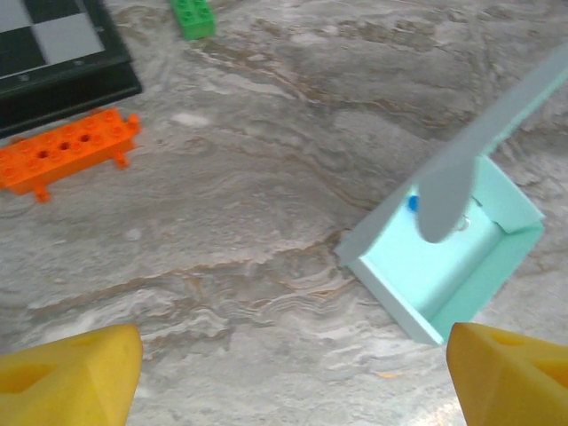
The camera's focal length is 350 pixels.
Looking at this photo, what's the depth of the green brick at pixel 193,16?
32.7 cm.
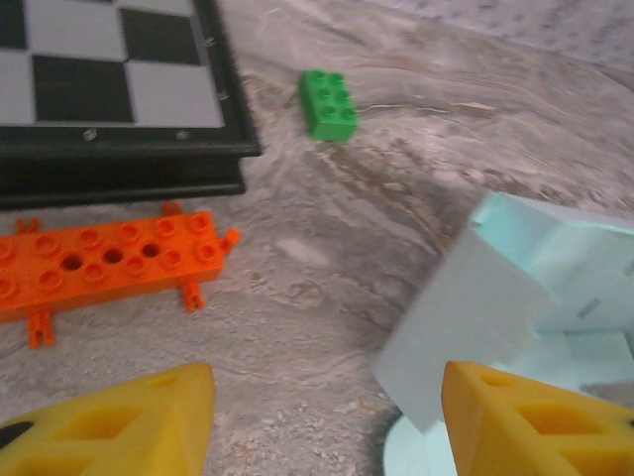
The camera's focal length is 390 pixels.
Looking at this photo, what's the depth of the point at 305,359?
20.9 cm.
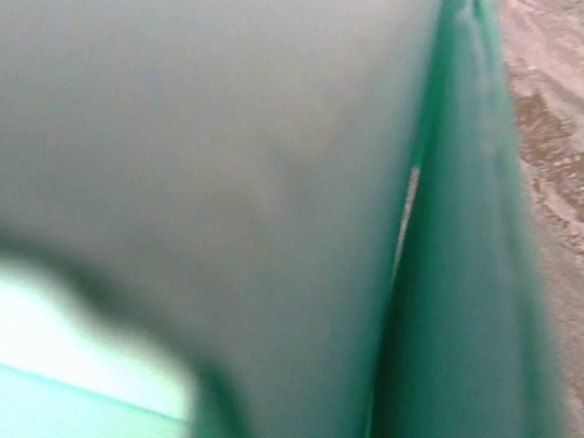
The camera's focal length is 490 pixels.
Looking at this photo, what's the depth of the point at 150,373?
14.9 cm.
